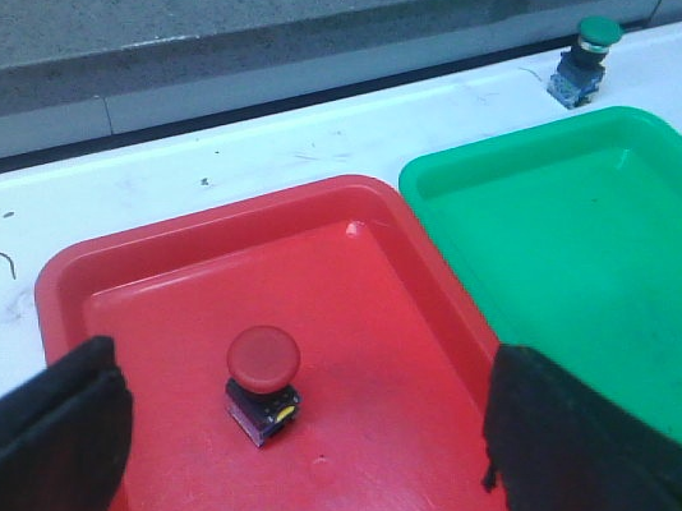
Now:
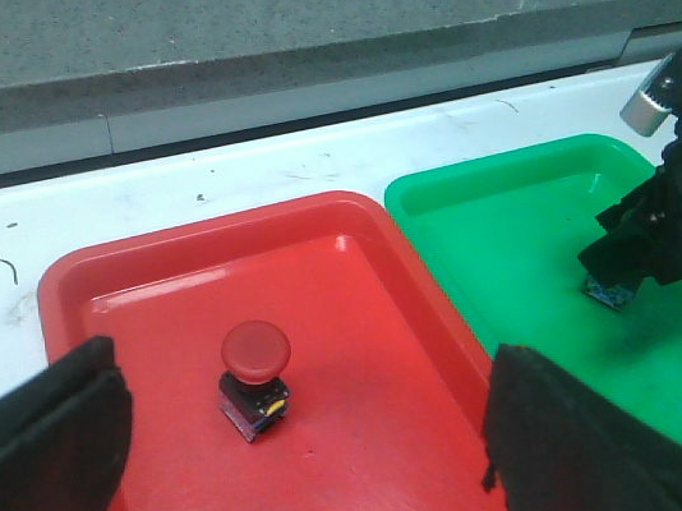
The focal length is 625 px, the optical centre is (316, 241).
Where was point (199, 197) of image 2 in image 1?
[204, 181]
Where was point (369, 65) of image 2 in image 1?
[382, 35]
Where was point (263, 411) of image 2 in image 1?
[272, 419]
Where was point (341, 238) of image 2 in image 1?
[353, 224]
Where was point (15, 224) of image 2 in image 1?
[12, 213]
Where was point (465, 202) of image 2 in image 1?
[484, 182]
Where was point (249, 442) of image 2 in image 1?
[258, 447]
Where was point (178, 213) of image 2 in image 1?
[181, 199]
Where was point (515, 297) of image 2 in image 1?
[536, 286]
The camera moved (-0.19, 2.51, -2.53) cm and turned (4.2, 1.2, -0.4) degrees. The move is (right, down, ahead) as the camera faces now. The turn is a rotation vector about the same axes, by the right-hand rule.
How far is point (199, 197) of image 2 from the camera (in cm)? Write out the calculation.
Same point in image 1: (204, 181)
Lens distortion: small
With the camera's turn undone = (204, 181) rotated by (-4.2, -1.2, 0.4) degrees = (191, 226)
Parallax in y = 226 - 197 = 29 px
Pixels from centre = 226 - 241 = -15 px
Depth = (focal length * move down - pixels from centre * move ahead) / parallax = (625 * 2.51 - (-15) * (-2.53)) / 29 = (1568.75 - 37.95) / 29 = 1530.8 / 29 = 52.8 cm
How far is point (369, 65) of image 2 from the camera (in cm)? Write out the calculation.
Same point in image 1: (382, 35)
Lens distortion: small
With the camera's turn undone = (382, 35) rotated by (-4.2, -1.2, 0.4) degrees = (369, 85)
Parallax in y = 85 - 65 = 20 px
Pixels from centre = 85 - 241 = -156 px
Depth = (focal length * move down - pixels from centre * move ahead) / parallax = (625 * 2.51 - (-156) * (-2.53)) / 20 = (1568.75 - 394.68) / 20 = 1174.07 / 20 = 58.7 cm
